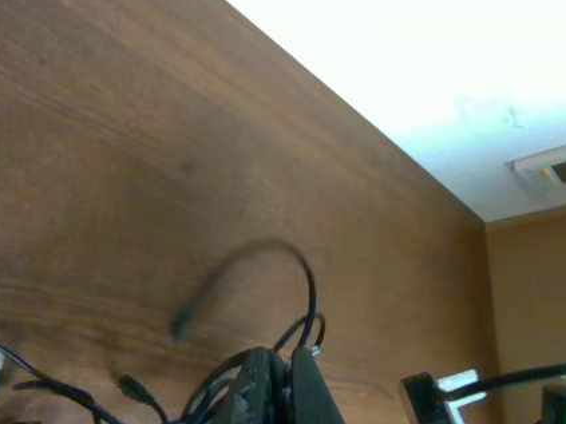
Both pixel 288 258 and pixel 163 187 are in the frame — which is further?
pixel 288 258

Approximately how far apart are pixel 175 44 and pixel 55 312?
0.955 ft

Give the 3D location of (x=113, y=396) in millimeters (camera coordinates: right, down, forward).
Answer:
(-129, 140, 329)

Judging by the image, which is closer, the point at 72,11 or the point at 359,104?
the point at 72,11

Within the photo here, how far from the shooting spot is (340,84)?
0.651 metres

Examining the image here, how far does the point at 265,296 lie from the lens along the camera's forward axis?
1.520ft

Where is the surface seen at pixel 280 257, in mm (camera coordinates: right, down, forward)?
(-3, 52, 494)

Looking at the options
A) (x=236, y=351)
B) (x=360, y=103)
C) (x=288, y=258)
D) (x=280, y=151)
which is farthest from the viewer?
(x=360, y=103)

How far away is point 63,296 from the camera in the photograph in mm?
322

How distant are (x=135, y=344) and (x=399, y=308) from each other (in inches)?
16.56

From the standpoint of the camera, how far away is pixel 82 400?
0.313 meters

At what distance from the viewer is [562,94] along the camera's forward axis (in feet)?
2.025

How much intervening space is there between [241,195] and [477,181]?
1.896 ft

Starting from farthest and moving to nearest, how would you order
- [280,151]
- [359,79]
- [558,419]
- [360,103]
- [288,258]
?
[360,103], [359,79], [280,151], [288,258], [558,419]

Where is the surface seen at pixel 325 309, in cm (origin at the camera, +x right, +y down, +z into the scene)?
(5.3, 11.9, 52.8)

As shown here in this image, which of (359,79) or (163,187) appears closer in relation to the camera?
(163,187)

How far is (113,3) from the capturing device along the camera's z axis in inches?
16.38

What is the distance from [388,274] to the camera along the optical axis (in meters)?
0.649

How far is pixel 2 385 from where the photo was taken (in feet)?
0.926

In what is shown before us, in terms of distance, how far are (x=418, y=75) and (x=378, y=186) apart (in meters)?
0.175

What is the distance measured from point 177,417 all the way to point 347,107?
1.639ft

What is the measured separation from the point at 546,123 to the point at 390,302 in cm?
38.4

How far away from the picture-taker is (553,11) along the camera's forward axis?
0.501 m
